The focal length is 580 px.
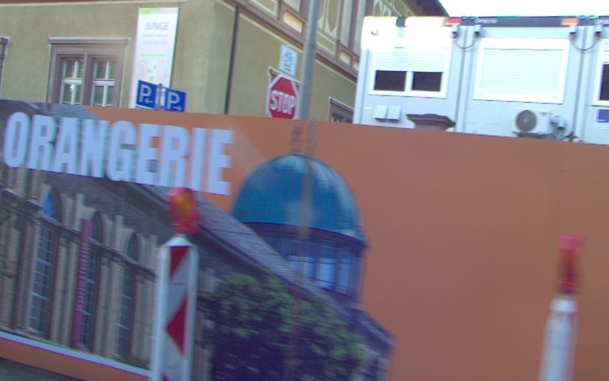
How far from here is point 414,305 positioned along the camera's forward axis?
3292 millimetres

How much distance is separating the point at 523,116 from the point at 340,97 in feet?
29.1

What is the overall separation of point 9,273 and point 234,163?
2237 millimetres

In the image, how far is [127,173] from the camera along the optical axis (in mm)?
4328

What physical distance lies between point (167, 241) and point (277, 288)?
2.85 feet

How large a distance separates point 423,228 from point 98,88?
14.0 metres

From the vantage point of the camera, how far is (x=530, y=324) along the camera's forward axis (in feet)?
10.00

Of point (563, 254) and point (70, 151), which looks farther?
point (70, 151)

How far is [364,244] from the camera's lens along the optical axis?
345 centimetres

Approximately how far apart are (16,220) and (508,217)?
379cm

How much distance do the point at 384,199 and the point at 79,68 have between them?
1433 centimetres

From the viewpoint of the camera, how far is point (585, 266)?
2.94m

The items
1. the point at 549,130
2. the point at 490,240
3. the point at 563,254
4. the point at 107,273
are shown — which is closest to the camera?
the point at 563,254

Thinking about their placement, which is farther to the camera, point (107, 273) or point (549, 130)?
point (549, 130)

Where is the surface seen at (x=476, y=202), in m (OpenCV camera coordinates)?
(0.99, 0.06, 3.19)

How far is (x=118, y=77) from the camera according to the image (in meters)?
14.9

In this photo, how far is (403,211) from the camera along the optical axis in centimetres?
337

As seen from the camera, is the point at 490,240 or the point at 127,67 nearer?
the point at 490,240

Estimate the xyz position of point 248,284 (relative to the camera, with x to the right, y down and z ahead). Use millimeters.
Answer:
(-351, 587, 3758)

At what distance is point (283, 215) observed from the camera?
367 centimetres

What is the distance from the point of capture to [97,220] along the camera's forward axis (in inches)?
174

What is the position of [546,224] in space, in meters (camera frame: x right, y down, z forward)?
(1.34, 0.18, 3.05)

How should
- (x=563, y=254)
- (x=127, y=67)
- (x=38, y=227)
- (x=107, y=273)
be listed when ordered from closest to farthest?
(x=563, y=254), (x=107, y=273), (x=38, y=227), (x=127, y=67)
